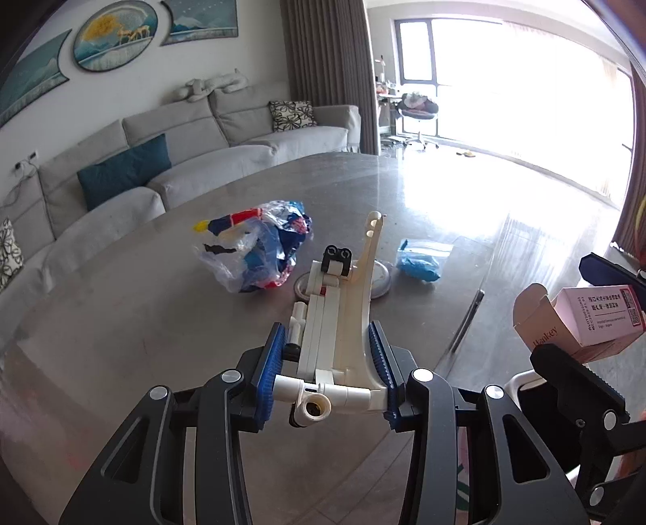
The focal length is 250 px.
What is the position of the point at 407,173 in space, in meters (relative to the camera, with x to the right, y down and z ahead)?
(0.215, -0.249, 0.579)

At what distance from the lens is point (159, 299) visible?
10.91 inches

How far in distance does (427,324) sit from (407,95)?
353.1 centimetres

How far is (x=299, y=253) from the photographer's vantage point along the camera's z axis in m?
0.327

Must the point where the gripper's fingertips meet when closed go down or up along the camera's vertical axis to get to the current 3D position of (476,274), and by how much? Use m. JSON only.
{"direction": "up", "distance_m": 0.031}

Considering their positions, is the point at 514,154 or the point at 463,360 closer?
the point at 463,360

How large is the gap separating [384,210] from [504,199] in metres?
0.317

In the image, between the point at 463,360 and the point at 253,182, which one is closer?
the point at 463,360

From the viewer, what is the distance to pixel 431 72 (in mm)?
2557

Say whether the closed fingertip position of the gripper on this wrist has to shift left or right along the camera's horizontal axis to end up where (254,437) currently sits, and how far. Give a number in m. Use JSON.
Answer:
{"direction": "left", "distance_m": 0.049}

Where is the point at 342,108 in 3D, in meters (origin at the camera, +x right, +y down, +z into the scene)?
(0.162, -1.342, 1.727)

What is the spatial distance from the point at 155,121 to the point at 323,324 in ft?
6.389

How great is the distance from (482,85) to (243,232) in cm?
394.5

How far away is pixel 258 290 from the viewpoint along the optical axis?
0.274 meters

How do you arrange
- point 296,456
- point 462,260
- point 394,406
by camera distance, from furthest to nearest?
point 462,260, point 296,456, point 394,406

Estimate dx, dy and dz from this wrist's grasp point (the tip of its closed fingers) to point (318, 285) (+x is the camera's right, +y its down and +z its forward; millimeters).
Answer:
(-3, -27, 7)

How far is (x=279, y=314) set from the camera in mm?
242

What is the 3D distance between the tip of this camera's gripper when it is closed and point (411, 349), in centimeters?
10.4

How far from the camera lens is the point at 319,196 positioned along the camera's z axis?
483 millimetres

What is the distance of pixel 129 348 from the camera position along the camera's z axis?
21.2 cm

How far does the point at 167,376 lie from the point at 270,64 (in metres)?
2.740

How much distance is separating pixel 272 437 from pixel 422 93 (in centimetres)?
365.1

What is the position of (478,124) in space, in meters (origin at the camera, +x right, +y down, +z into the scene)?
(2.232, -2.103, 2.602)

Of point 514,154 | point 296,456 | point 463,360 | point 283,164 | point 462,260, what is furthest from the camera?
point 514,154

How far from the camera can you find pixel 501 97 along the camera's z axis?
2.094 meters

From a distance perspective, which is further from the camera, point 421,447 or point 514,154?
point 514,154

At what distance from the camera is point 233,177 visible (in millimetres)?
1232
